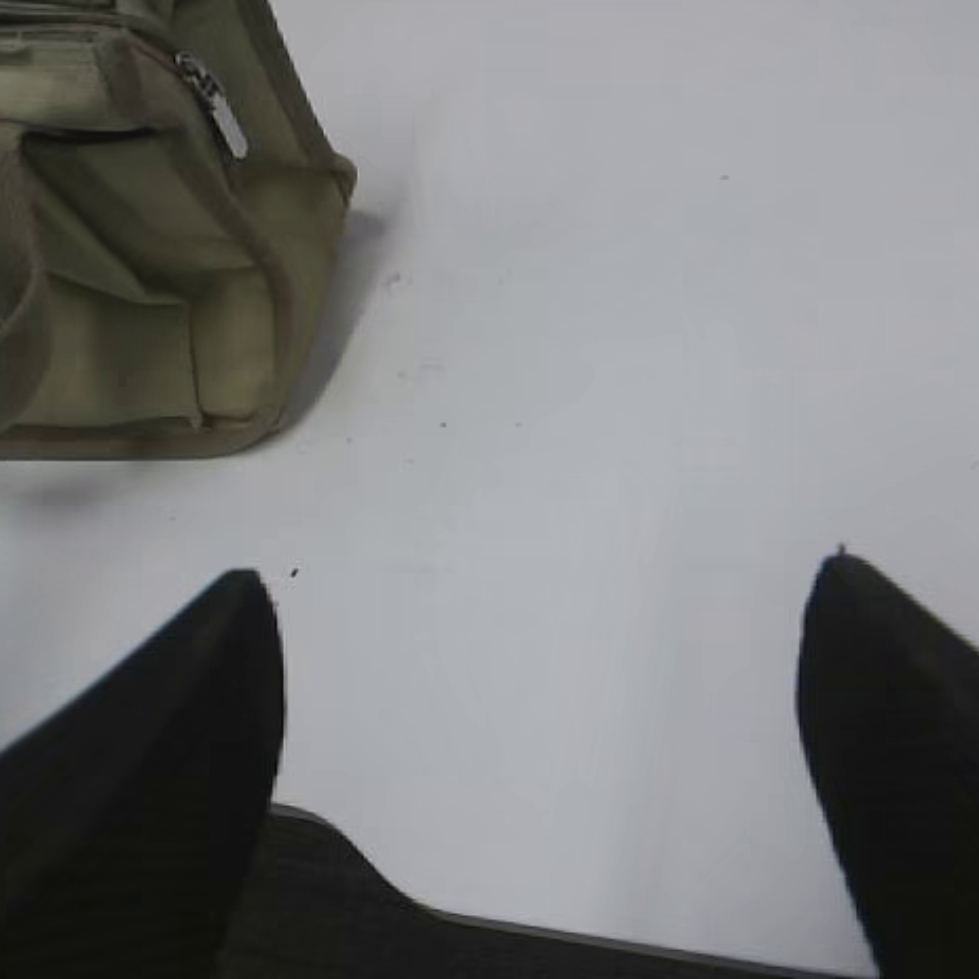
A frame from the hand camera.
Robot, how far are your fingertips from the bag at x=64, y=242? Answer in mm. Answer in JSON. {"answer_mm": 316}
